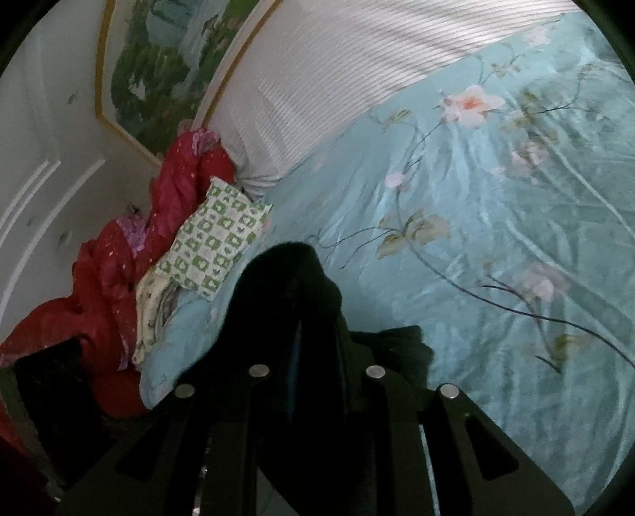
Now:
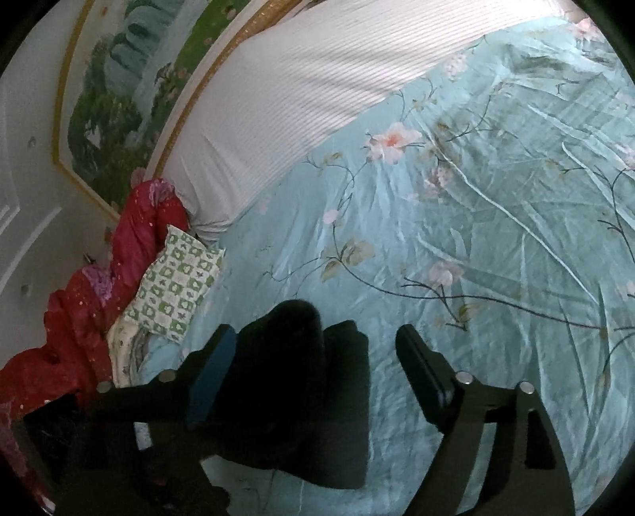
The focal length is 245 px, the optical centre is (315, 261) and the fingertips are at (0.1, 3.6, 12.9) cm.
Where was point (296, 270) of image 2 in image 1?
[348, 238]
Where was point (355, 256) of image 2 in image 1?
[423, 233]
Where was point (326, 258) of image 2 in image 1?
[385, 228]
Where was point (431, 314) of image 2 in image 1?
[520, 336]
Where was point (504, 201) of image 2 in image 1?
[615, 201]
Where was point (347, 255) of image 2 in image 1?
[412, 229]
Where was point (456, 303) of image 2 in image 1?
[554, 330]
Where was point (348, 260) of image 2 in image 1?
[414, 235]
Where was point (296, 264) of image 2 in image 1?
[349, 231]
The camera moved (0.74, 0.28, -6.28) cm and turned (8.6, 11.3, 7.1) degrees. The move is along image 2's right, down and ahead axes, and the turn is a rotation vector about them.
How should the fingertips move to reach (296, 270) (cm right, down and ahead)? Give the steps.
In image 1: (348, 238)
Lens distortion: small
With the camera's turn undone = (348, 238) rotated by (-8.6, -11.3, -7.1) degrees = (299, 274)
Parallax in y = 274 - 270 = 4 px, too small to triangulate
Estimated depth ~ 37.5 cm
Right of the camera = (x - centre x) * depth / focal length = (296 - 315) * 37.5 / 245 = -2.9 cm
Down from the camera = (y - centre y) * depth / focal length = (270 - 261) * 37.5 / 245 = 1.4 cm
From the fingertips = (right, down, depth) - fingertips = (-2.9, 1.4, 37.5) - (0.1, 3.6, 12.9) = (-3.0, -2.2, 24.6) cm
Would the fingertips close on that exact spot? no
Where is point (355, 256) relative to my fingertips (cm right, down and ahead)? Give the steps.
In image 1: (423, 233)
Lens distortion: too large to triangulate
Estimated depth ~ 29.1 cm
Right of the camera = (x - centre x) * depth / focal length = (355 - 315) * 29.1 / 245 = 4.8 cm
Down from the camera = (y - centre y) * depth / focal length = (256 - 261) * 29.1 / 245 = -0.6 cm
From the fingertips = (right, down, depth) - fingertips = (4.8, -0.6, 29.1) - (0.1, 3.6, 12.9) = (4.7, -4.2, 16.2) cm
Would the fingertips close on that exact spot? no
